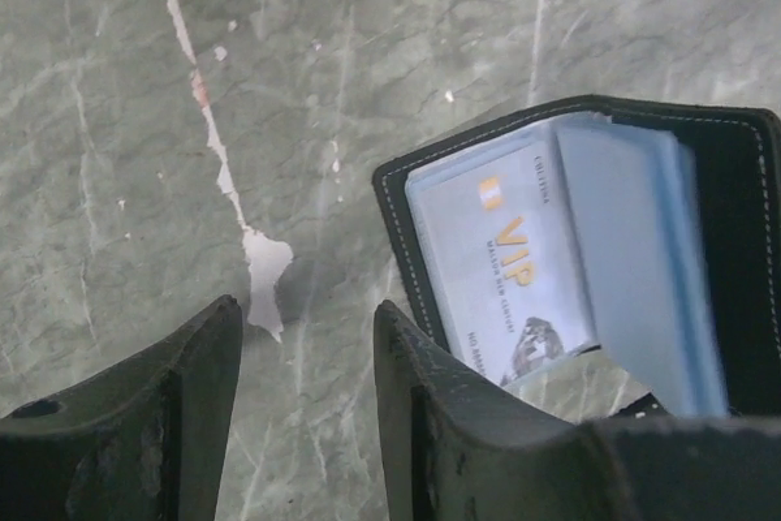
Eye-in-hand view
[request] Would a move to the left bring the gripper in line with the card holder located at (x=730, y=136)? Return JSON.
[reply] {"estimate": false}
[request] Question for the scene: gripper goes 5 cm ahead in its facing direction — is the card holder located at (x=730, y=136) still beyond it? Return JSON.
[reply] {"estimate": false}
